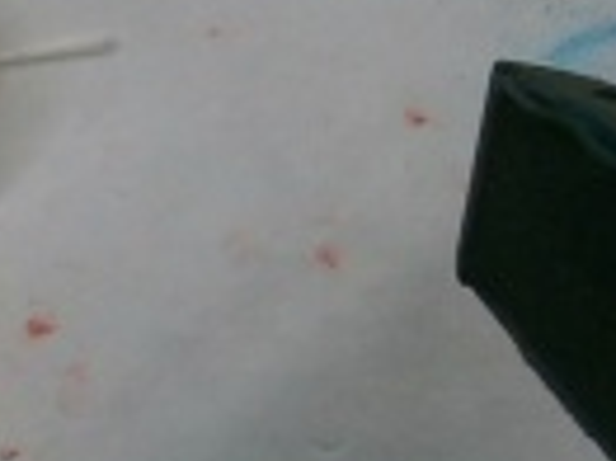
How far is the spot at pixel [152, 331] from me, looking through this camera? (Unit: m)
0.155 m

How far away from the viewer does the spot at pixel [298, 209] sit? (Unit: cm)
16.5 cm

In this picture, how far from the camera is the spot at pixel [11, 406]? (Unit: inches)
5.9 in

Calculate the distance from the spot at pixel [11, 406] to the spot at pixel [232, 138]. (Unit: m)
0.058 m

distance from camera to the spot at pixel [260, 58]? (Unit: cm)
18.4 cm

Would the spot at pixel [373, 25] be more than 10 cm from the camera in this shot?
Yes

